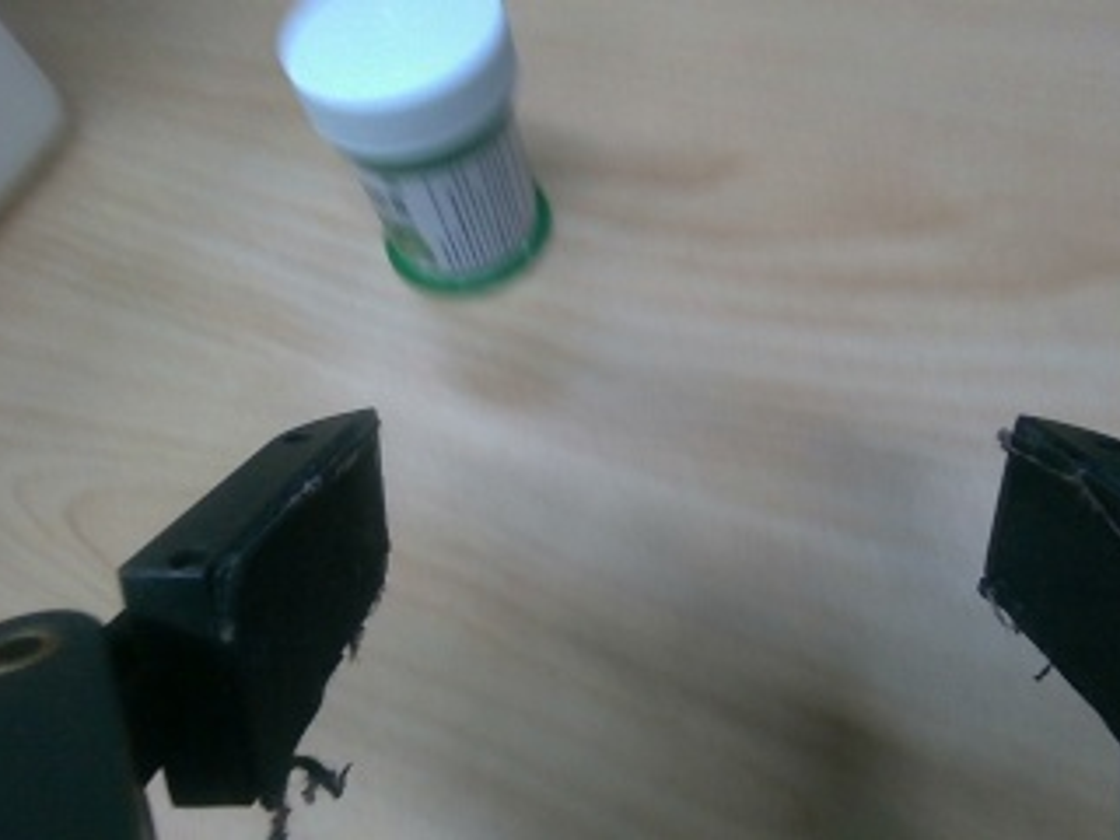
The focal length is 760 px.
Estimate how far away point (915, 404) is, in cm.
15.0
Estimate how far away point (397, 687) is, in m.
0.133
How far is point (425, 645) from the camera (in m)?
0.136
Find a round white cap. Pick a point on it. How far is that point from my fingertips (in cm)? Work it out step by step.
Where the fingertips would meet: at (671, 463), depth ≈ 11.2 cm
Round white cap: at (397, 64), depth ≈ 13.0 cm
Ahead = object depth − fingertip depth = 13.0 − 11.2 = 1.8 cm
Right of the fingertips ≈ -4.5 cm
Down from the fingertips ≈ -6.7 cm
Distance = √(ahead² + right² + down²) = √(1.8² + (-4.5)² + (-6.7)²) = 8.3 cm
